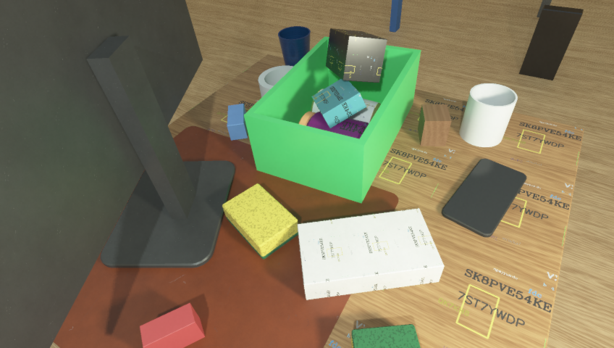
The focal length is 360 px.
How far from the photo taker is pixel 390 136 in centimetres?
64.2

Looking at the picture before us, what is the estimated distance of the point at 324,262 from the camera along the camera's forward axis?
1.510ft

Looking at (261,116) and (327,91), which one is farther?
(327,91)

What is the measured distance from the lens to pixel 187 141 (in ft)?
2.389

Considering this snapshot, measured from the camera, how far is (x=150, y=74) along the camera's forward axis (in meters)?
0.517

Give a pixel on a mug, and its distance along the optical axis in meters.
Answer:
[487,118], 0.611 meters

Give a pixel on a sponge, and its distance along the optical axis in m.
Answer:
(261, 220), 0.524 m

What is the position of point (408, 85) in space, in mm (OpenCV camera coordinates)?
(184, -161, 657)

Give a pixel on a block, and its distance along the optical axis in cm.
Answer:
(173, 329), 40.9 cm

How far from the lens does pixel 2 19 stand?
289mm

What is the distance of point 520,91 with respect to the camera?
1834mm

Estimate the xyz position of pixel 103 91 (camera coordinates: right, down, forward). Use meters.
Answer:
(-0.233, -0.094, 0.412)

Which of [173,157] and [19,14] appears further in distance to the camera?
[173,157]

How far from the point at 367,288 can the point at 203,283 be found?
22.3 centimetres

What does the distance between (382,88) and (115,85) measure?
0.521 metres

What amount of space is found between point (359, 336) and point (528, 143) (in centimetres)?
48.4

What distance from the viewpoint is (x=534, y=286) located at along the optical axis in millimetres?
459

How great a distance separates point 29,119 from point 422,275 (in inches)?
17.60

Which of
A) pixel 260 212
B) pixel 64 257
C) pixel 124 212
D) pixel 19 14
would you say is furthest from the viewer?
pixel 124 212

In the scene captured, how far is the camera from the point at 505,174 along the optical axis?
58.9cm
